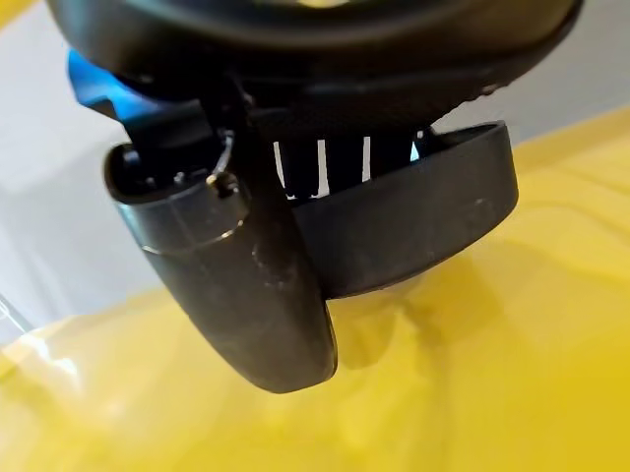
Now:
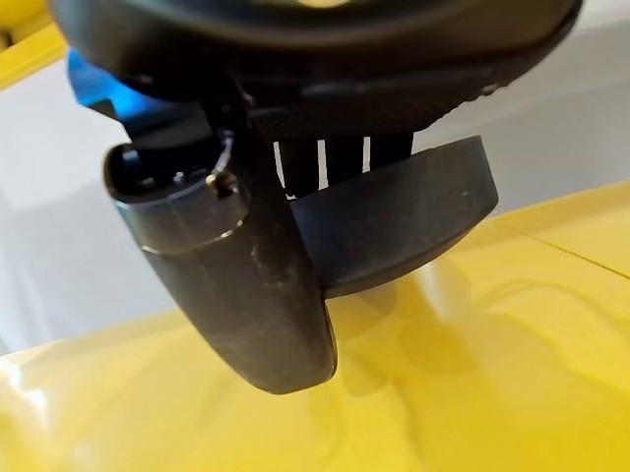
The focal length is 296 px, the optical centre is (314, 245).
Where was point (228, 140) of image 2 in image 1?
on the gripper
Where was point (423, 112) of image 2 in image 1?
on the gripper
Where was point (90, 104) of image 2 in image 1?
on the gripper
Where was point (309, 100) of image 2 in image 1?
on the gripper
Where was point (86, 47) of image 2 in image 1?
on the gripper
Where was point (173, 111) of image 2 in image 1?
on the gripper
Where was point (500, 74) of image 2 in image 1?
on the gripper
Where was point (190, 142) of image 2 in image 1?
on the gripper
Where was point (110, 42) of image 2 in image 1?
on the gripper
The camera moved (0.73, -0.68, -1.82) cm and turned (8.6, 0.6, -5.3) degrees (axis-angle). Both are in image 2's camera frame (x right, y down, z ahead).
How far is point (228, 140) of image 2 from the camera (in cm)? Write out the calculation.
Same point in image 1: it moves with the camera, so can't triangulate
Estimated depth ≈ 5.4 cm
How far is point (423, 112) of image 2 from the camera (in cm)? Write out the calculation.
Same point in image 1: it moves with the camera, so can't triangulate
Estimated depth ≈ 6.2 cm
